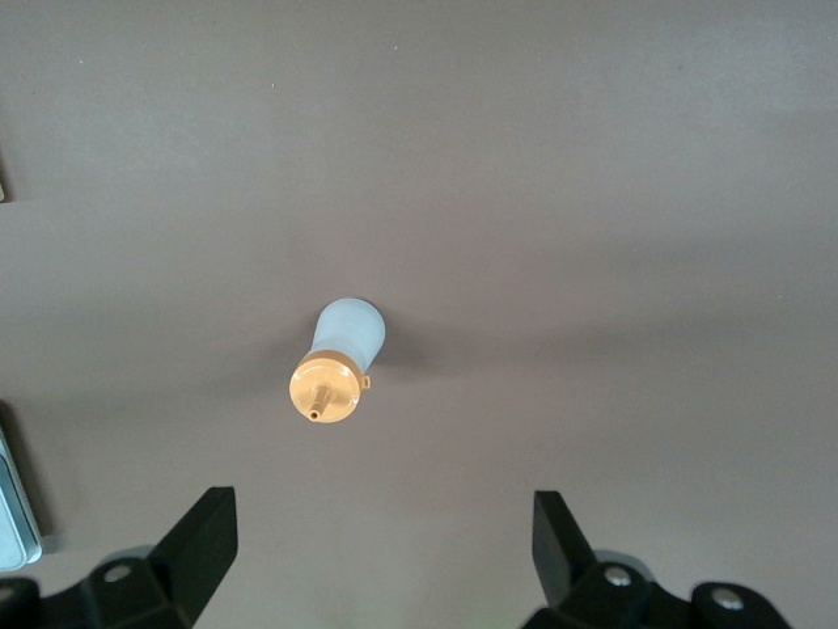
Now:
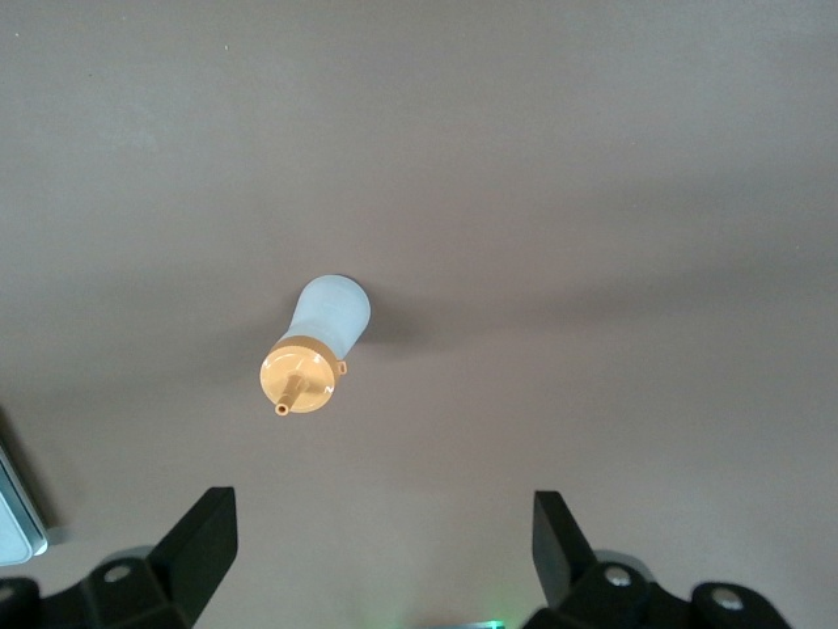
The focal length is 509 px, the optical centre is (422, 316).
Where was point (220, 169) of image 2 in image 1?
[255, 193]
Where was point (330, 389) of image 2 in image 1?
[355, 401]
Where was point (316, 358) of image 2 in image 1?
[344, 371]
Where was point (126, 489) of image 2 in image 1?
[127, 498]
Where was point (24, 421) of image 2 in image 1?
[34, 424]
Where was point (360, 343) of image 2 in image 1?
[374, 364]
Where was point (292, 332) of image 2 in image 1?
[319, 346]
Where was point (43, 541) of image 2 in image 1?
[38, 549]
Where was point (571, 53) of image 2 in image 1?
[583, 111]
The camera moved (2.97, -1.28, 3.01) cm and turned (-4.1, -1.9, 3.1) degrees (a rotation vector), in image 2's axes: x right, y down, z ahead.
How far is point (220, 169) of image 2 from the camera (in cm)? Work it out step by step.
Same point in image 1: (255, 193)
Lens distortion: small
With the camera's turn undone = (255, 193) rotated by (4.1, 1.9, -3.1) degrees = (263, 164)
Disparity in x = 263 − 220 = 43 px
Pixels from centre = 263 − 422 = -159 px
Depth = (focal length × move right − pixels from centre × move ahead) ÷ disparity = (509 × 2.97 − (-159) × 3.01) ÷ 43 = (1511.73 − (-478.59)) ÷ 43 = 1990.32 ÷ 43 = 46.3 cm
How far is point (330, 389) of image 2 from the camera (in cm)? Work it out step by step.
Same point in image 1: (355, 401)
Lens distortion: small
With the camera's turn undone = (355, 401) rotated by (4.1, 1.9, -3.1) degrees = (376, 367)
Disparity in x = 376 − 330 = 46 px
Pixels from centre = 376 − 422 = -46 px
Depth = (focal length × move right − pixels from centre × move ahead) ÷ disparity = (509 × 2.97 − (-46) × 3.01) ÷ 46 = (1511.73 − (-138.46)) ÷ 46 = 1650.19 ÷ 46 = 35.9 cm
